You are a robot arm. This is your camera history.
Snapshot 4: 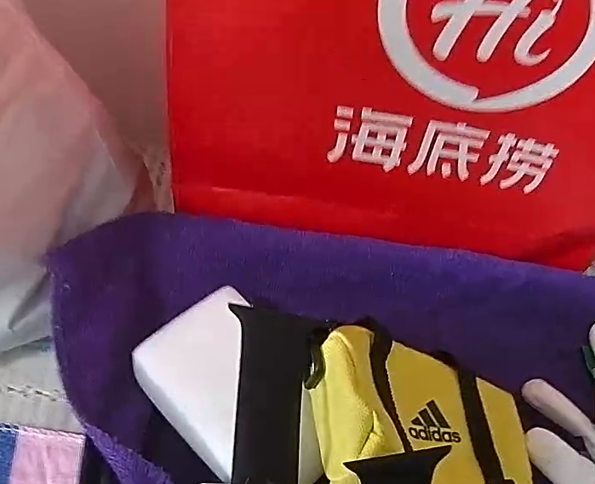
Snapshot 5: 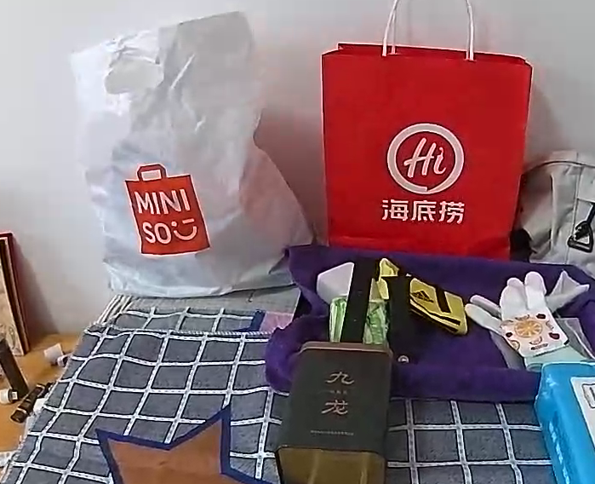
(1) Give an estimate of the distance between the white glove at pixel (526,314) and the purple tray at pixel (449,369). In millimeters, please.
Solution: 137
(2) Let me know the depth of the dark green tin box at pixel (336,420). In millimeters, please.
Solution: 360
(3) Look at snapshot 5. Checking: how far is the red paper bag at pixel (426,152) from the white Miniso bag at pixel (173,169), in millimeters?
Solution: 272
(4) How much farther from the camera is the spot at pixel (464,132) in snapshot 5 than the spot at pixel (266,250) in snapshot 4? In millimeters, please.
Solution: 319
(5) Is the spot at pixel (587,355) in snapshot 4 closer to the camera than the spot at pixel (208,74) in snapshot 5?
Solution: Yes
